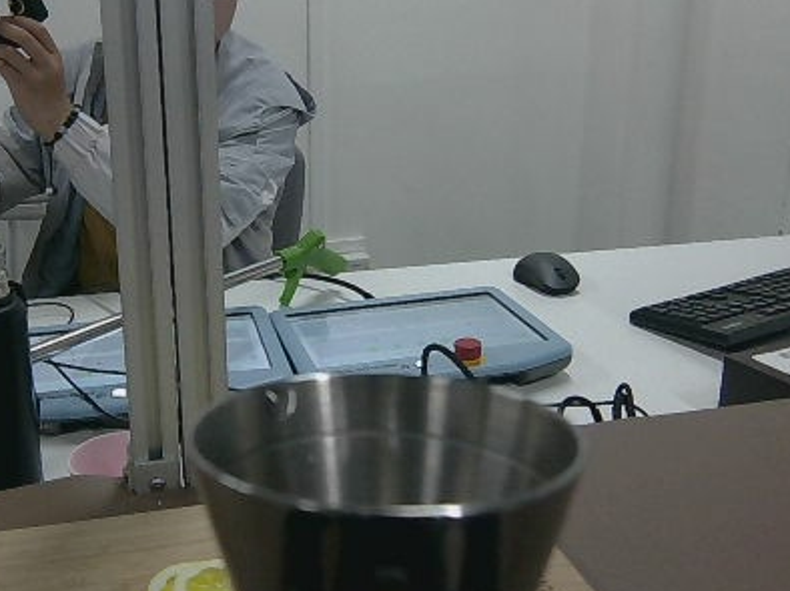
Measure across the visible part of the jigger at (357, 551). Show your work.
Actual size ≈ 5.2 cm
Opposite edges: (223, 551), (550, 551)
Size in the image = 550 - 223 = 327 px
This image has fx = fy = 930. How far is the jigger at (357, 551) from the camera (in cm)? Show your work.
Depth = focal length * actual size / size in the image = 930 * 5.2 / 327 = 14.8 cm
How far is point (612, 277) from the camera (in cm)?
129.9
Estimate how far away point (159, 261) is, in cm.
54.9
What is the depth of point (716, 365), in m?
1.016
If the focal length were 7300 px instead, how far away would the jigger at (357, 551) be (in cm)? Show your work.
Depth = focal length * actual size / size in the image = 7300 * 5.2 / 327 = 116.1 cm
